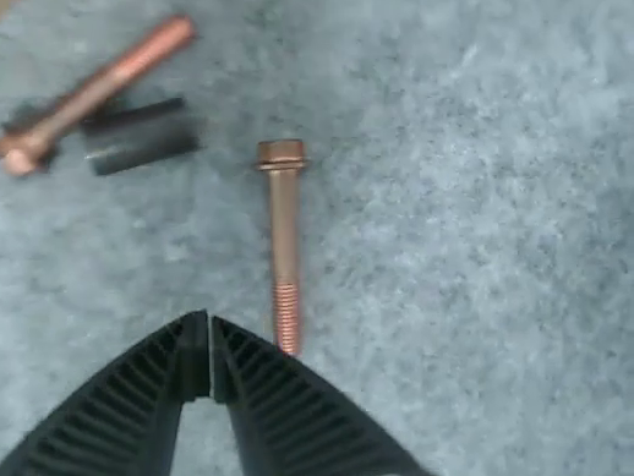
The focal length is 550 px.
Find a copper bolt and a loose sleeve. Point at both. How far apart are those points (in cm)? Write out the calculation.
Copper bolt: pixel (282, 246), depth ≈ 18.7 cm
Loose sleeve: pixel (138, 137), depth ≈ 17.3 cm
Difference across the image ≈ 5.7 cm
Depth difference = 18.7 − 17.3 = 1.4 cm
Straight-line distance = √(difference across the image² + depth difference²) = √(5.7² + 1.4²) = 5.9 cm
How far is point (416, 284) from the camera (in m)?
0.201
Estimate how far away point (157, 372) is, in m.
0.108
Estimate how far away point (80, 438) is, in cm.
8.9
